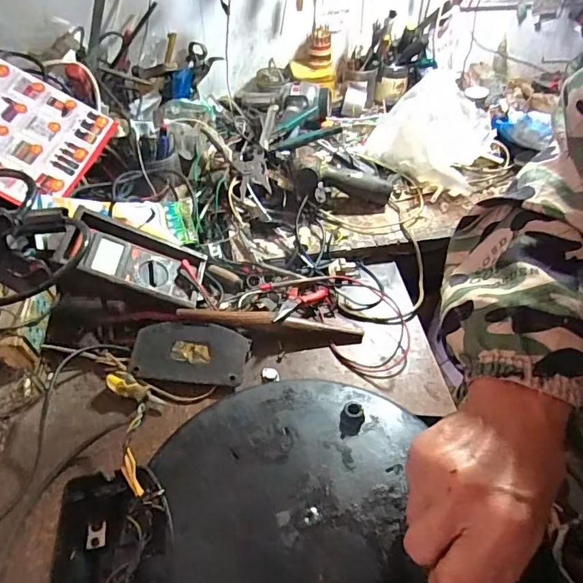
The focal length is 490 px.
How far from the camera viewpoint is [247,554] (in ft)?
1.387

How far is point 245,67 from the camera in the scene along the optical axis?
1137 millimetres

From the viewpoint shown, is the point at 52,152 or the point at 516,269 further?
the point at 52,152

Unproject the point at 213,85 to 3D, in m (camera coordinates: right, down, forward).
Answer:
(-0.182, -0.483, 1.144)

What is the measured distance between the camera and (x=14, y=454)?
0.609 m

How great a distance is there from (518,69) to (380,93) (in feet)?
1.223

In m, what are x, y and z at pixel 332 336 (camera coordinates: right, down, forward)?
(0.063, 0.068, 0.733)

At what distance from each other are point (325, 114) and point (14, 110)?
0.606m

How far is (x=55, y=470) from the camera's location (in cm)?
59.2

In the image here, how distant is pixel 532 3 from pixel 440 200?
0.610m

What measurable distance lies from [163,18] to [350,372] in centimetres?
84.4

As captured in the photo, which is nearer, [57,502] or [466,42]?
[57,502]

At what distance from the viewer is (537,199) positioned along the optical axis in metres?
0.371

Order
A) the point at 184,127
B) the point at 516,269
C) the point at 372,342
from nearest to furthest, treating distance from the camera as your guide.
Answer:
the point at 516,269 < the point at 372,342 < the point at 184,127

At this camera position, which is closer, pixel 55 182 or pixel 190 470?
pixel 190 470

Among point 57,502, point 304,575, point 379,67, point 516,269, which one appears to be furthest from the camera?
point 379,67

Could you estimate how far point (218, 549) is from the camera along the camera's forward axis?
0.425 meters

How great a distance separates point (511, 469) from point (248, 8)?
107.2cm

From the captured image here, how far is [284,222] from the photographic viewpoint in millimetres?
846

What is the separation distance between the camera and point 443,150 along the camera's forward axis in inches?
36.70

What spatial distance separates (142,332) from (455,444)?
1.700 ft

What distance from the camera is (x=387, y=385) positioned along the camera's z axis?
0.691m

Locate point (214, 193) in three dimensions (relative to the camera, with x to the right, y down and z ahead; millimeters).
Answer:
(-138, -179, 886)
